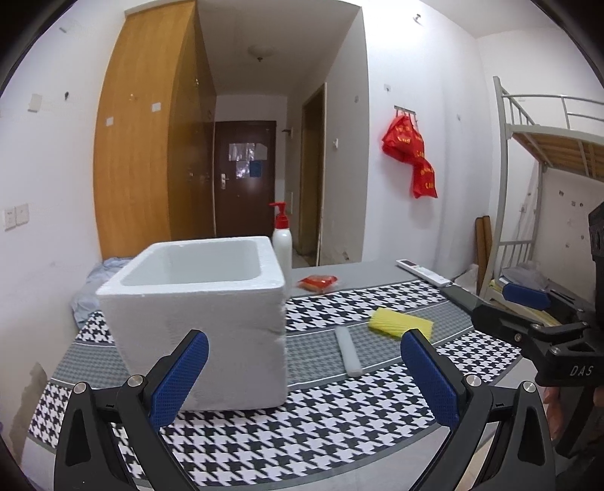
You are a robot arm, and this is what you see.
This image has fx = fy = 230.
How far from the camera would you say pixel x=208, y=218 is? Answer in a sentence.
Looking through the camera, pixel x=208, y=218 is about 115.9 in away.
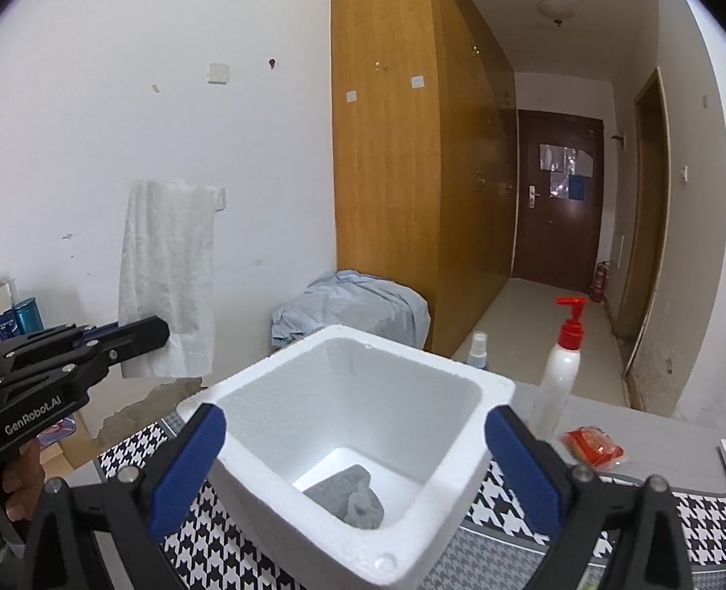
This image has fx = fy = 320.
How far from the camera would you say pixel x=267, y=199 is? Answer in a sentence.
Looking through the camera, pixel x=267, y=199 is about 50.2 in away.
